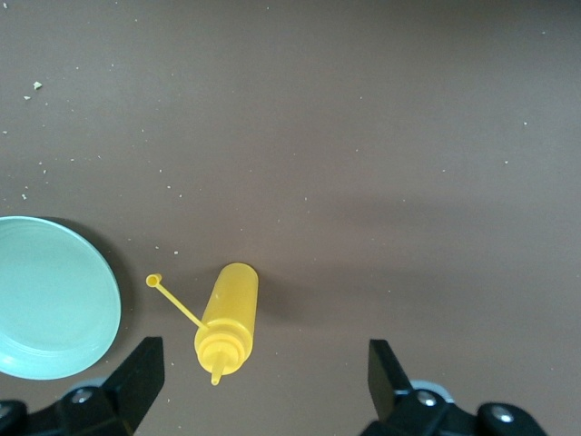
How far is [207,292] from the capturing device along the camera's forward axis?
0.424 metres

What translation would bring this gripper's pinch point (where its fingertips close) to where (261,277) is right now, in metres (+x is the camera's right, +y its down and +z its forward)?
(-0.026, 0.010, 0.257)

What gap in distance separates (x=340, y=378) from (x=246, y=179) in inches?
11.09

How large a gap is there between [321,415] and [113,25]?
52.4cm

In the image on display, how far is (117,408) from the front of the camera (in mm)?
112

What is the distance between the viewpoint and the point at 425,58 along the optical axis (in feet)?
1.227

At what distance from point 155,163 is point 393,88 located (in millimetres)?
273

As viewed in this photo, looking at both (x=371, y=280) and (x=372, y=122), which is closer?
(x=372, y=122)

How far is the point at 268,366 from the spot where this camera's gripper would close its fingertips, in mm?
312

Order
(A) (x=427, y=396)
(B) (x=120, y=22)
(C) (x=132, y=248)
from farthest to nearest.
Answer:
1. (C) (x=132, y=248)
2. (B) (x=120, y=22)
3. (A) (x=427, y=396)

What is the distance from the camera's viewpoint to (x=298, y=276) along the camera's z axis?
0.421 metres

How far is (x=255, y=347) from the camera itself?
0.441 meters

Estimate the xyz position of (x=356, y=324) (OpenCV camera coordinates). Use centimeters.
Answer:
(7.9, 13.1, 43.7)

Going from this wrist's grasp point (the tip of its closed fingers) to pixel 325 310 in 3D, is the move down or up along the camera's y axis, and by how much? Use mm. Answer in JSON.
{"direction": "down", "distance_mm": 51}

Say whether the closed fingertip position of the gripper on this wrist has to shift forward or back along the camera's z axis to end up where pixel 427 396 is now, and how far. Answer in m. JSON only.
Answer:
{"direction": "back", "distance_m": 0.060}

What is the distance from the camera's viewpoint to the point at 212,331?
280 millimetres

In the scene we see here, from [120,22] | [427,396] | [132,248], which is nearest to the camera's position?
[427,396]

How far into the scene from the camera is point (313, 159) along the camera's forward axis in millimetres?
393

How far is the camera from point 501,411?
9.6 centimetres

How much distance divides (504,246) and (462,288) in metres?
0.070

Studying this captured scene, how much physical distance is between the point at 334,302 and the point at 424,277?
11.3 cm

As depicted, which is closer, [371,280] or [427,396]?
[427,396]

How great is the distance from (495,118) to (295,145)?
0.739ft

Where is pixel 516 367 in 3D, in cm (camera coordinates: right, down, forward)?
(29.4, 19.5, 45.8)

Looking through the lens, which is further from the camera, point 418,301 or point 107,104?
point 418,301

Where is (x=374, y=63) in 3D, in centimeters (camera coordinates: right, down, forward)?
(8.7, -16.7, 37.3)

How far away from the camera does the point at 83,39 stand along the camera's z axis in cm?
36.1
